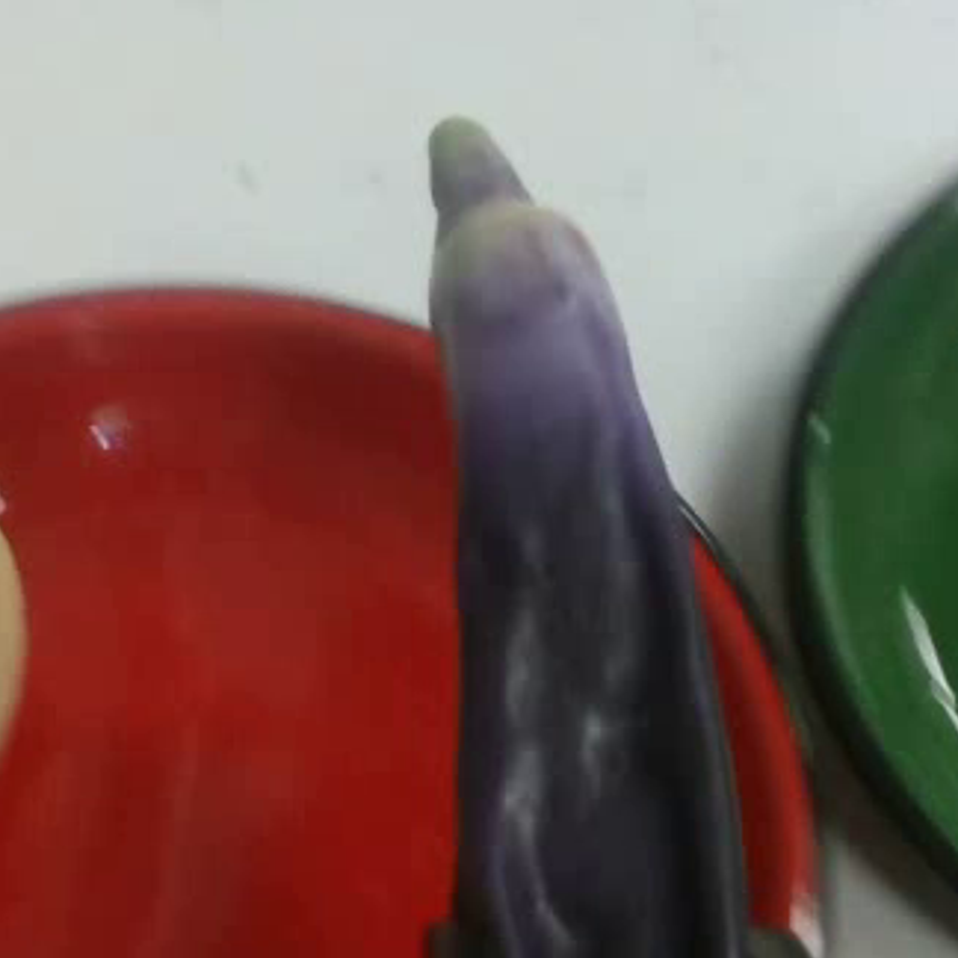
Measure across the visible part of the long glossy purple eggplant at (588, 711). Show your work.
Actual size ≈ 2.5 cm
Endpoints: (461, 725), (717, 698)
Apparent size = √((717 - 461)² + (725 - 698)²) = 257 px
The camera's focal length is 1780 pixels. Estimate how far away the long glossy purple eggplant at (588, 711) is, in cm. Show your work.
Distance from the camera = focal length × actual size / apparent size = 1780 × 2.5 / 257 = 17.3 cm
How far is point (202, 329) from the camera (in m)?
0.36
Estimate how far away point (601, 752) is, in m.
0.17
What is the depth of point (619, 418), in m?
0.18
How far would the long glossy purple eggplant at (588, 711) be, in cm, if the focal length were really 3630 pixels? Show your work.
Distance from the camera = focal length × actual size / apparent size = 3630 × 2.5 / 257 = 35.3 cm
